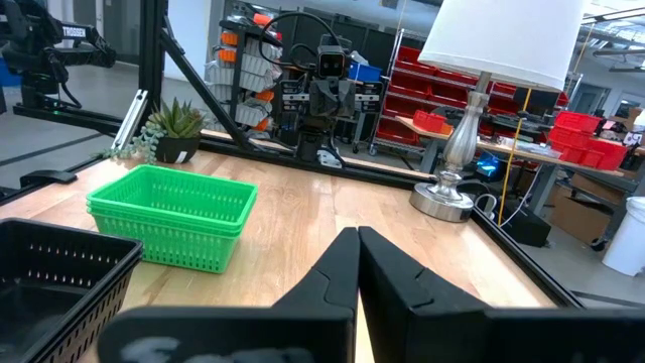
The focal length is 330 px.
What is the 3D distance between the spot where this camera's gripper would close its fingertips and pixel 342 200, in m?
0.51

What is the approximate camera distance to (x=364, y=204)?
625 millimetres

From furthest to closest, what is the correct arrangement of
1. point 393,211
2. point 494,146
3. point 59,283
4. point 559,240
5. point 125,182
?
point 559,240 → point 494,146 → point 393,211 → point 125,182 → point 59,283

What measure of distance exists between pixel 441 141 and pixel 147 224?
2739 mm

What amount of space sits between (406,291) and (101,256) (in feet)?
0.96

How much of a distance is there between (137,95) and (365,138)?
4.12m

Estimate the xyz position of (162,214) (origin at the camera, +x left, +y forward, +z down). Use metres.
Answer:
(0.153, 0.307, 0.029)

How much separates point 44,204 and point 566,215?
390.7 centimetres

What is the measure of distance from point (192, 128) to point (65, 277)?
37.2 cm

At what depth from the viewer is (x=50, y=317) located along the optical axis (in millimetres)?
255

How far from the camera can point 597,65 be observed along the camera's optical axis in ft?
12.65

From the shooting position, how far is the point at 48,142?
2673 millimetres

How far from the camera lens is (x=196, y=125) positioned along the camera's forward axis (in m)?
0.60

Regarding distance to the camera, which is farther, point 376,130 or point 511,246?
point 376,130

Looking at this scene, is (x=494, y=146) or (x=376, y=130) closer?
(x=494, y=146)

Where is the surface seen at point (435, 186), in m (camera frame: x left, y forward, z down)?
(-0.231, 0.673, 0.005)

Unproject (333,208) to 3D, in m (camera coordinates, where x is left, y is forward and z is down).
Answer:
(-0.016, 0.575, 0.044)

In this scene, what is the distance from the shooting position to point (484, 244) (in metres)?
0.56

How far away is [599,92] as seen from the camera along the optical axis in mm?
3911

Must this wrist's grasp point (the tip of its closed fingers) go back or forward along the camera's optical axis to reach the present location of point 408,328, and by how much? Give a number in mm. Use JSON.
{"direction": "back", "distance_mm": 50}

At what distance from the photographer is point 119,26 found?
4309 millimetres

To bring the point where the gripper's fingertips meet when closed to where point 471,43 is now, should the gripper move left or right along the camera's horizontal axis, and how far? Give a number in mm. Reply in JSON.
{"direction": "right", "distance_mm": 221}

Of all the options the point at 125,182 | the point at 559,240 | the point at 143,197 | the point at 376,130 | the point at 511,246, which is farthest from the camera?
the point at 376,130

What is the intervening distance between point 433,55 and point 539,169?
283.4 centimetres

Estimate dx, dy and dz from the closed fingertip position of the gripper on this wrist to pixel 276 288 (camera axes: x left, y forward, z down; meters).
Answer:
(0.061, 0.239, 0.094)

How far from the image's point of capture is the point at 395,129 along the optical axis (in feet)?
15.09

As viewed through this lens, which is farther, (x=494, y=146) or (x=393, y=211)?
(x=494, y=146)
